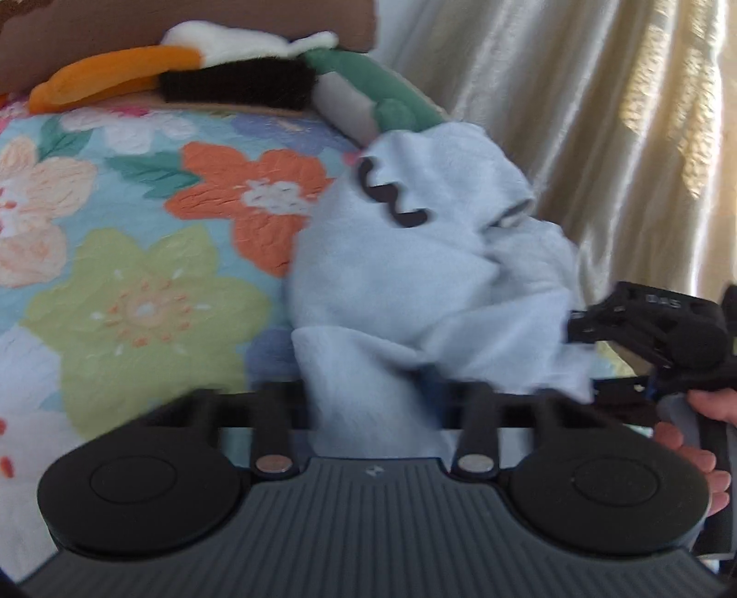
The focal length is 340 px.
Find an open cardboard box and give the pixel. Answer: I can't answer that: there isn't an open cardboard box in the photo.
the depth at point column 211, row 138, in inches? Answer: It's about 10.6 inches away.
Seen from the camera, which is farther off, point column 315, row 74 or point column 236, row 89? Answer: Point column 315, row 74 is the more distant one.
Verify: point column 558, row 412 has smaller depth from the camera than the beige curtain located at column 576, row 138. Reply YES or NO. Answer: YES
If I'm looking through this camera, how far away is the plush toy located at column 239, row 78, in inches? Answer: That's 12.5 inches.
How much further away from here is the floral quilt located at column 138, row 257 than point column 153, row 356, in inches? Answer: By about 1.1 inches.
